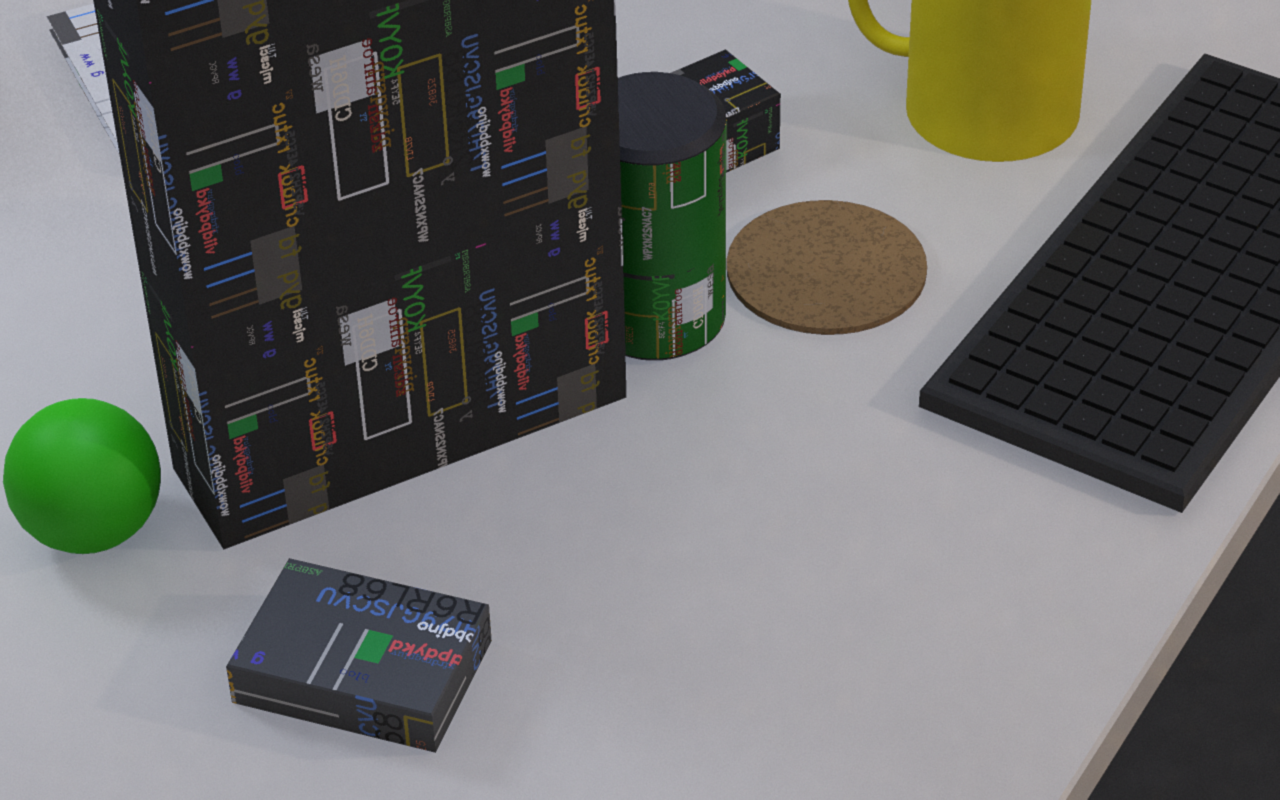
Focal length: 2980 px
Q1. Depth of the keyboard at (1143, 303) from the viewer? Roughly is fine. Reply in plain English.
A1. From where the picture was taken, the keyboard at (1143, 303) is about 5 feet away.

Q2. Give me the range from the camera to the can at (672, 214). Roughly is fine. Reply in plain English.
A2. Looking through the camera, the can at (672, 214) is about 4 feet away.

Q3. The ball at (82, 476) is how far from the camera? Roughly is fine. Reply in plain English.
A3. In this image, the depth of the ball at (82, 476) is roughly 4 feet.

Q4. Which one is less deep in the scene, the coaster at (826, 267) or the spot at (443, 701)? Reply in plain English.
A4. Looking at the coaster at (826, 267) and the spot at (443, 701), what sits nearer the lens is the spot at (443, 701).

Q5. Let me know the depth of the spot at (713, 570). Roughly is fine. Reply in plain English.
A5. The range from the camera to the spot at (713, 570) is 4 feet.

